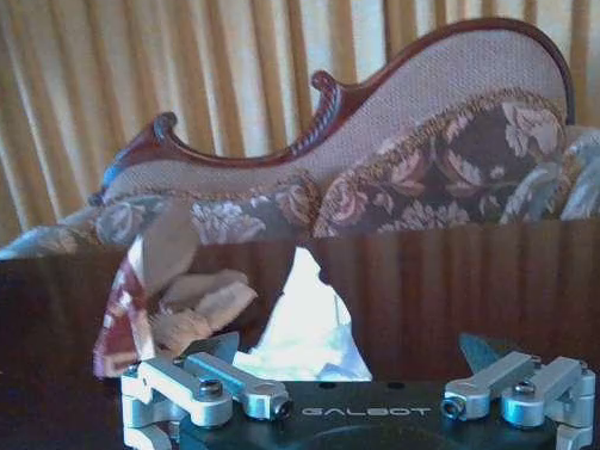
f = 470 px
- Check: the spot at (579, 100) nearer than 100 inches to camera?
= Yes.
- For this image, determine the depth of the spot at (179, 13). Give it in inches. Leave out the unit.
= 80.4
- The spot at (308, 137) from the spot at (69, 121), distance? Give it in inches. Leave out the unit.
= 50.5
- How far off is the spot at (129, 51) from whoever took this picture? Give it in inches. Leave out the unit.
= 83.4
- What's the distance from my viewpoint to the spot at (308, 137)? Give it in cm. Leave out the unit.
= 162.7
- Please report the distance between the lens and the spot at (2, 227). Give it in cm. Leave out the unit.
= 243.9
